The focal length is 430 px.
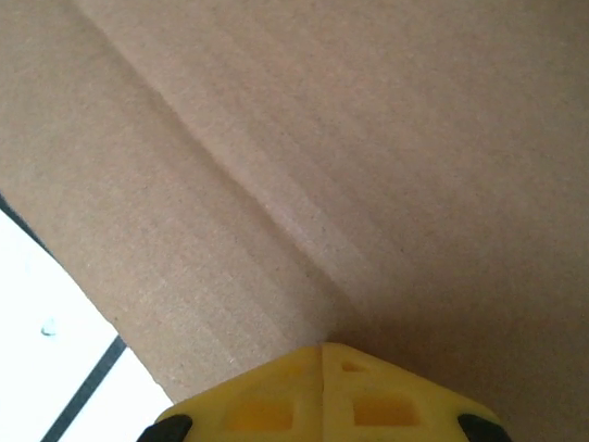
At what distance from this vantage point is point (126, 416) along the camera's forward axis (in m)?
0.11

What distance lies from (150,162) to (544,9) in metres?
0.09

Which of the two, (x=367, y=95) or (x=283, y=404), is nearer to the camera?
(x=283, y=404)

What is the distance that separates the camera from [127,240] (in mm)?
107

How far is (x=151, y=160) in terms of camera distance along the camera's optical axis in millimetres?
105

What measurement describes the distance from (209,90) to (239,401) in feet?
0.23

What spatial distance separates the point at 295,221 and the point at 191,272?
0.092ft

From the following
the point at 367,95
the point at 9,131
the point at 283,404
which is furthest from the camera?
the point at 9,131

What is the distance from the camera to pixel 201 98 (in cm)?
10.2

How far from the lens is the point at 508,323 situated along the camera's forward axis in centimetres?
8.8

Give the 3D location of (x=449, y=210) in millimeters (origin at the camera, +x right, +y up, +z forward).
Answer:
(33, 2, 90)

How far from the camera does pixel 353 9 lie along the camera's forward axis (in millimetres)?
93

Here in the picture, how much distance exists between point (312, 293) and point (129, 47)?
0.07 meters

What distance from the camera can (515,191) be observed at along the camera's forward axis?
0.284 feet

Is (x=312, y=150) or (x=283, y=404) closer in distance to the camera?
(x=283, y=404)

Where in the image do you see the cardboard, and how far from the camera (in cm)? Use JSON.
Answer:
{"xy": [402, 110], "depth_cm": 9.2}

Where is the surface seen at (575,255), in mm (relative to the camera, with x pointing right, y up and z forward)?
(57, -7, 84)

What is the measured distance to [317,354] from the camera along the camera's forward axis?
3.36 inches
